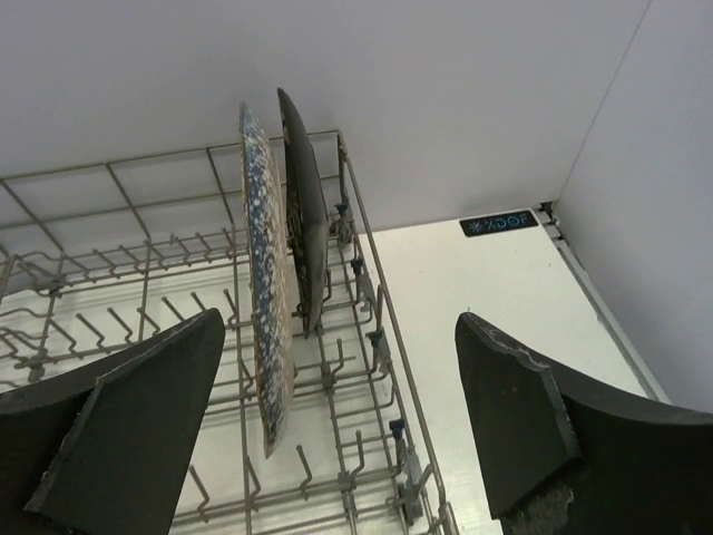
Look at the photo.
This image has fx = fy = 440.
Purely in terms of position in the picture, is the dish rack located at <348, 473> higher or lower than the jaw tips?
lower

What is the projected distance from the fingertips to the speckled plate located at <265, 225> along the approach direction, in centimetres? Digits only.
8.9

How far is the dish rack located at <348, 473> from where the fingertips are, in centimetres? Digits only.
30.2

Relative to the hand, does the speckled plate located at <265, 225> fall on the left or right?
left

